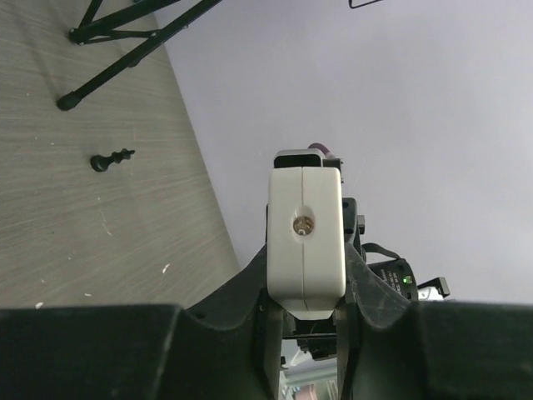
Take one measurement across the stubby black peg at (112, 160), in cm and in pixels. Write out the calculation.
Real size ≈ 6.0 cm
Endpoints: (90, 165), (130, 156)
Size in pixels = √((130 - 90)² + (165 - 156)²) = 41 px
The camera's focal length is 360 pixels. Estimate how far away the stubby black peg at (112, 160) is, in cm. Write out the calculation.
Distance = focal length · real size / size in pixels = 360 · 6.0 / 41 = 52.7 cm
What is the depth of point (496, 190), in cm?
84.0
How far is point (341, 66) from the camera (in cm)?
83.1
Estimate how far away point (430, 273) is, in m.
0.88
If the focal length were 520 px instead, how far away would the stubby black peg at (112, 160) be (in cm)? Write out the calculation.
Distance = focal length · real size / size in pixels = 520 · 6.0 / 41 = 76.1 cm
